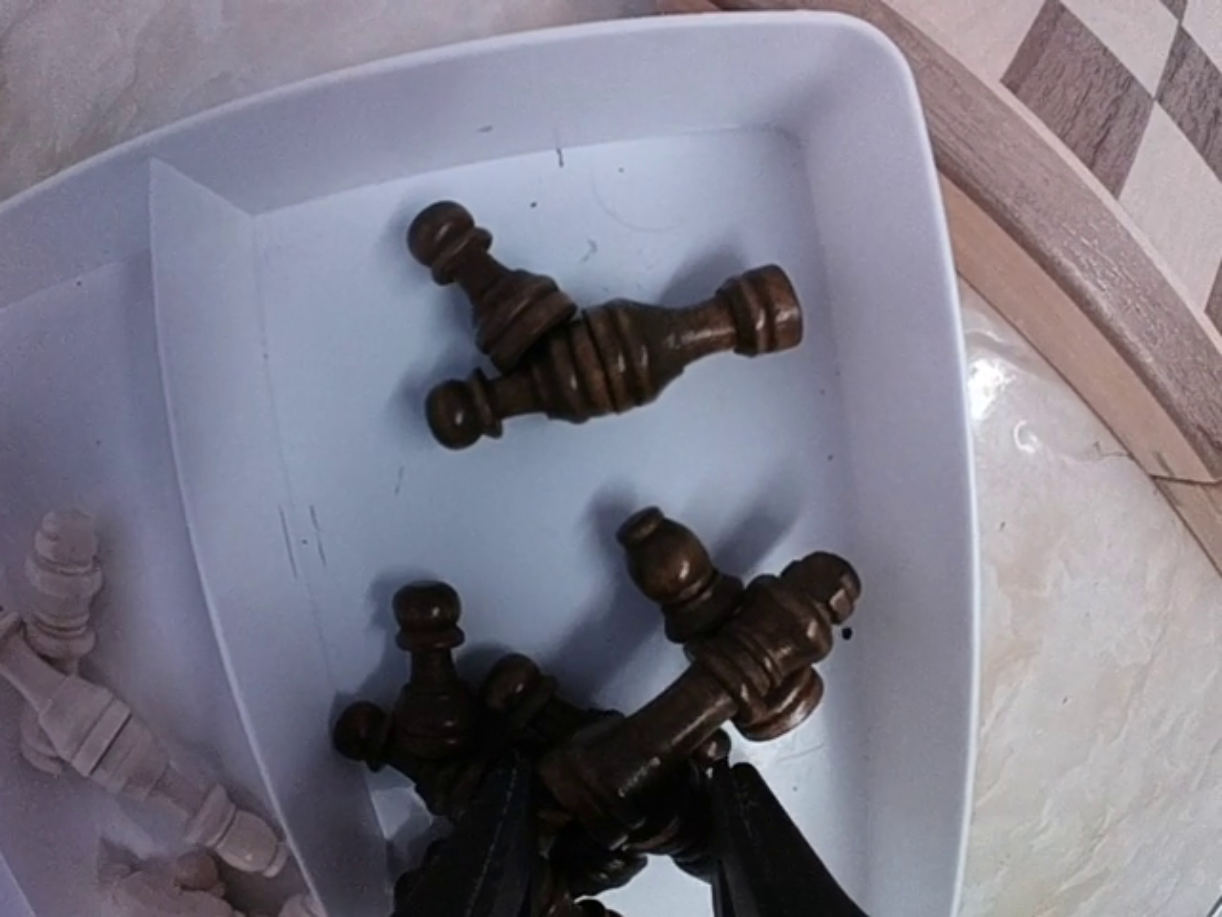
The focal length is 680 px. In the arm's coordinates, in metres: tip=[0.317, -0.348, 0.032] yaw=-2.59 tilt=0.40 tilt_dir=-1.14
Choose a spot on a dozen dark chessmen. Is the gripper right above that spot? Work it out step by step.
Dozen dark chessmen: pixel (621, 797)
Where the gripper would land: (621, 793)
Error right in the picture ≈ 0.000 m
Error up in the picture ≈ 0.004 m
Picture right, in the arm's axes = (cos(yaw), sin(yaw)) = (cos(-2.59), sin(-2.59)) = (-0.852, -0.524)
Picture up, in the arm's axes = (-sin(yaw), cos(yaw)) = (0.524, -0.852)
Move = error right × picture right + error up × picture up = 0.000 × (-0.852, -0.524) + 0.004 × (0.524, -0.852) = (0.002, -0.003) m
Target = tip + move = (0.317, -0.348) + (0.002, -0.003) = (0.319, -0.351) m
Distance to move = √(0.002² + (-0.003)²) = 0.004 m
Lined up (within 0.02 m)? 0.004 < 0.02, so yes
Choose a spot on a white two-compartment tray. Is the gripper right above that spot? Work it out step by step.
White two-compartment tray: pixel (222, 262)
Where the gripper would land: (621, 793)
Error right in the picture ≈ -0.062 m
Error up in the picture ≈ 0.084 m
Picture right, in the arm's axes = (cos(yaw), sin(yaw)) = (cos(-2.59), sin(-2.59)) = (-0.852, -0.524)
Picture up, in the arm's axes = (-sin(yaw), cos(yaw)) = (0.524, -0.852)
Move = error right × picture right + error up × picture up = -0.062 × (-0.852, -0.524) + 0.084 × (0.524, -0.852) = (0.097, -0.039) m
Target = tip + move = (0.317, -0.348) + (0.097, -0.039) = (0.414, -0.387) m
Distance to move = √(0.097² + (-0.039)²) = 0.105 m
Lined up (within 0.02 m)? 0.105 ≥ 0.02, so no
